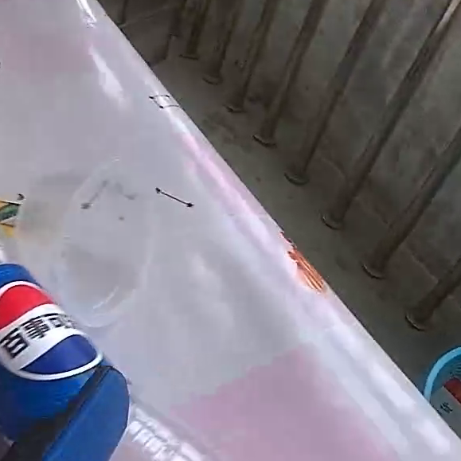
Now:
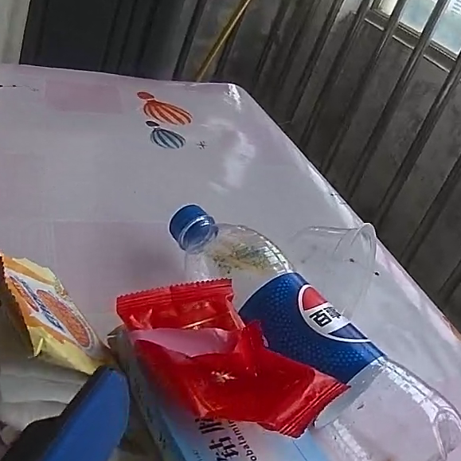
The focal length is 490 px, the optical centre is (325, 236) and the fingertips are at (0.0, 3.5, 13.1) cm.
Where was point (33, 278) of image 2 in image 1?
out of view
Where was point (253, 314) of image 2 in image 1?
out of view
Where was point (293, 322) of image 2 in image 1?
out of view
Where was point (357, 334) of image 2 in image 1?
[78, 353]
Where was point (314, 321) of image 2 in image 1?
[3, 349]
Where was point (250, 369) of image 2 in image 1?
out of view
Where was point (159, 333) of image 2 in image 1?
out of view
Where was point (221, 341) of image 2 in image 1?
out of view
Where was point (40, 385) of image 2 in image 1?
out of view
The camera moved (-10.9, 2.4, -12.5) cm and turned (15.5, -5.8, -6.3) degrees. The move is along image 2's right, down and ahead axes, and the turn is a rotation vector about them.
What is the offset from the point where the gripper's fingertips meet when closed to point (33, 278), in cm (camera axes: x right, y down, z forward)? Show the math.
In image 1: out of view, so can't triangulate
Estimated depth ~ 24.3 cm
Right of the camera ~ -16.6 cm
Down from the camera ~ 2.4 cm
From the fingertips = (right, down, depth) - fingertips = (-16.6, 2.4, 24.3) - (0.0, 3.5, 13.1) = (-16.6, -1.1, 11.2) cm
If I closed now, would that point be between the fingertips? no
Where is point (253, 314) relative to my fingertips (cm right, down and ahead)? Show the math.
In image 1: out of view, so can't triangulate
Estimated depth ~ 28.4 cm
Right of the camera = (x - centre x) * depth / focal length = (253 - 325) * 28.4 / 490 = -4.2 cm
Down from the camera = (y - centre y) * depth / focal length = (314 - 236) * 28.4 / 490 = 4.5 cm
From the fingertips = (right, down, depth) - fingertips = (-4.2, 4.5, 28.4) - (0.0, 3.5, 13.1) = (-4.2, 1.0, 15.3) cm
If I closed now, would that point be between the fingertips? no
